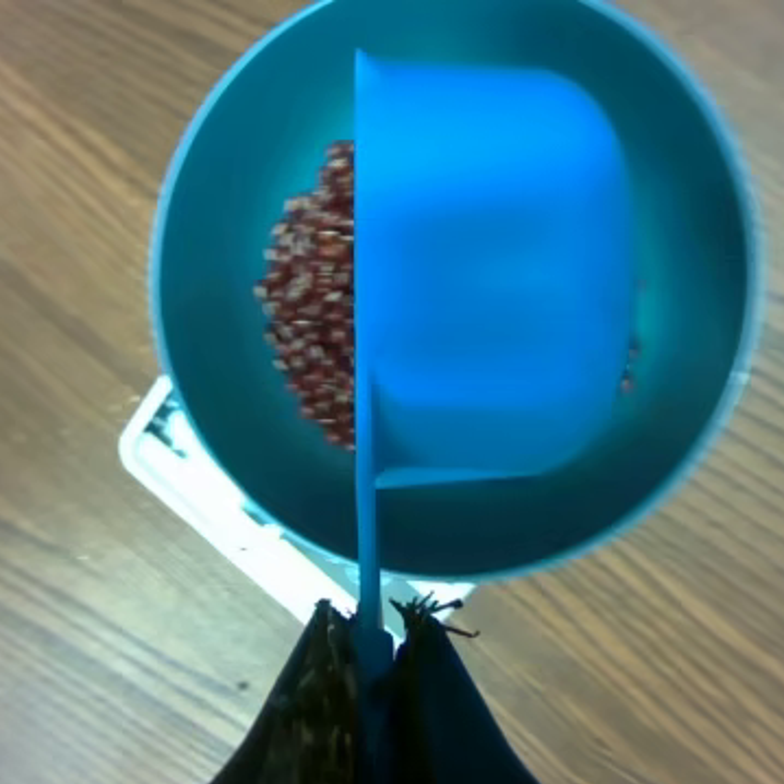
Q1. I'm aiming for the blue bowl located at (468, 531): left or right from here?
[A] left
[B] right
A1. [B]

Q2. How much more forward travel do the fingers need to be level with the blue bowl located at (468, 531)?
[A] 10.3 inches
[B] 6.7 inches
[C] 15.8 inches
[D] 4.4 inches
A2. [D]

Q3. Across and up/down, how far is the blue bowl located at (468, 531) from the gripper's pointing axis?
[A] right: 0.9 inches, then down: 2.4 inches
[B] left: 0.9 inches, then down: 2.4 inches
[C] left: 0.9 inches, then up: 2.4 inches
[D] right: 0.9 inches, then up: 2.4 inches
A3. [A]

